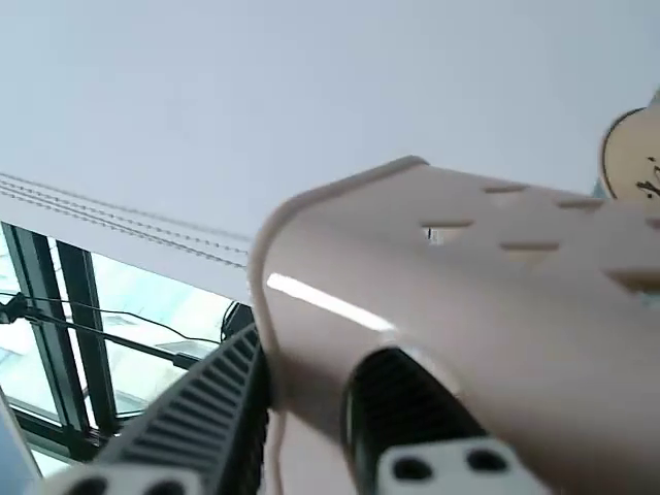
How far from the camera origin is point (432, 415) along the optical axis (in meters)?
0.093

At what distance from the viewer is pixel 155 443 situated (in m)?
0.084

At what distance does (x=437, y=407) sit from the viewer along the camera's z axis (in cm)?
9.4

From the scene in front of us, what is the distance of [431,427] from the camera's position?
0.294 feet

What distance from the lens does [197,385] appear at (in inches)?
3.89

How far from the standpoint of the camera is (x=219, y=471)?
78 millimetres

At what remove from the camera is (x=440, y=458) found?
0.075 m
